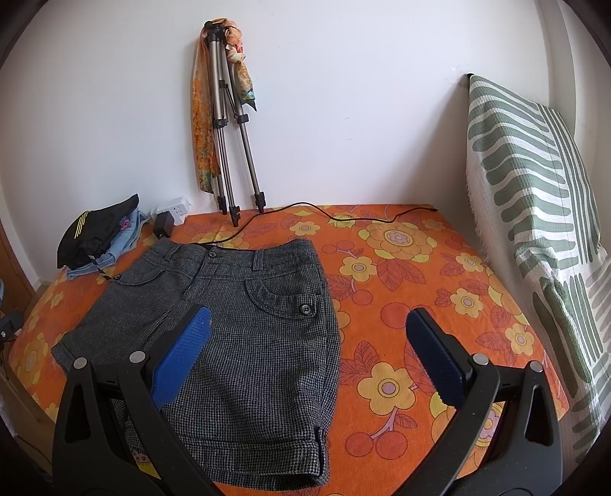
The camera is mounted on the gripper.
Could you tell me how far apart point column 341, row 199 and point column 178, row 332 really are, in centimetres?
=> 58.7cm
Could you tell me how far apart point column 280, row 105 and point column 205, row 89 really are, in centimetres?
=> 18.8cm
Could you tell me how far apart point column 132, row 234 and point column 443, row 103 really are, in centimetres?
=> 92.7cm
What is the distance between the camera and point column 205, row 89, in centimetres?
=> 42.8cm
